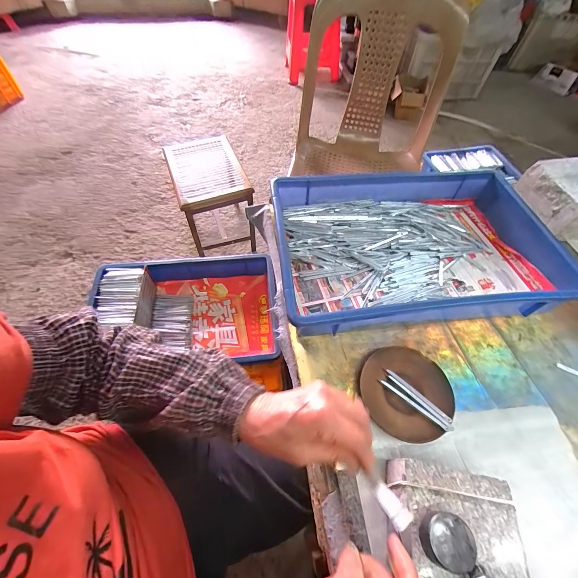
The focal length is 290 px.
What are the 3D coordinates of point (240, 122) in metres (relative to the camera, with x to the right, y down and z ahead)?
(-0.268, -0.919, 1.614)

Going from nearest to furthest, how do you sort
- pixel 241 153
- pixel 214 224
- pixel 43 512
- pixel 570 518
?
pixel 43 512
pixel 570 518
pixel 214 224
pixel 241 153

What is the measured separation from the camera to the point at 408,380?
385mm

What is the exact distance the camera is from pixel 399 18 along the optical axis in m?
0.698

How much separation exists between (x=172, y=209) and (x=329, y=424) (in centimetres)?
132.8

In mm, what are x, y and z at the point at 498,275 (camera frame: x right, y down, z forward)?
(357, -23, 496)

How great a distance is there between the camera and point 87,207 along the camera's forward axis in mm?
1323

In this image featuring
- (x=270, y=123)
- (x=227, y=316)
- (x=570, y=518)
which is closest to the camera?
(x=570, y=518)

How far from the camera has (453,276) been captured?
1.596 feet

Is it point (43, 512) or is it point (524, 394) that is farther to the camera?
point (524, 394)

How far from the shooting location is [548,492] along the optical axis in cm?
32.4

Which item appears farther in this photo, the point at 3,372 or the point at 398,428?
the point at 398,428

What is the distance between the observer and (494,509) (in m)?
0.268

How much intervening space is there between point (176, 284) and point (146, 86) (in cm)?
172.1

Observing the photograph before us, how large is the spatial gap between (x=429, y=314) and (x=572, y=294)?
0.188 metres

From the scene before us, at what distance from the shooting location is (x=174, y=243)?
4.044ft

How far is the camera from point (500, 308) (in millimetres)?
411

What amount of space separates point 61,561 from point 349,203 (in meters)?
0.550

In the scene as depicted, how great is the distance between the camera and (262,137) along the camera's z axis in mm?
1620

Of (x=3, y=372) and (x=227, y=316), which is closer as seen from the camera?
(x=3, y=372)

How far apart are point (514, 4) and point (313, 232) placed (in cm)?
195.8

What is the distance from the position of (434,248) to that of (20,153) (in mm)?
2075

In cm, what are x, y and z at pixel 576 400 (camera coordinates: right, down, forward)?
(38.2, 14.7, 38.7)
